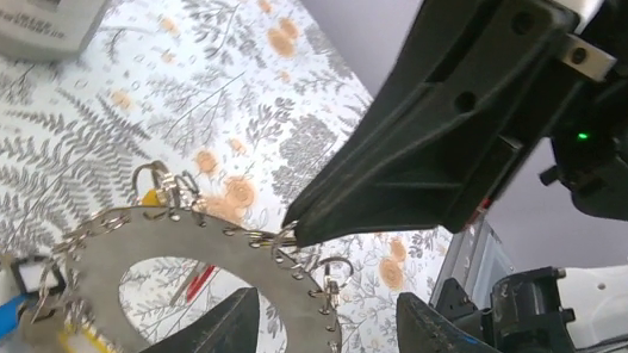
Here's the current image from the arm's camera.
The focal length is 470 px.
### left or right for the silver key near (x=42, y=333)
left

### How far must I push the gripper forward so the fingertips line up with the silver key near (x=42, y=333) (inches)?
1.7 in

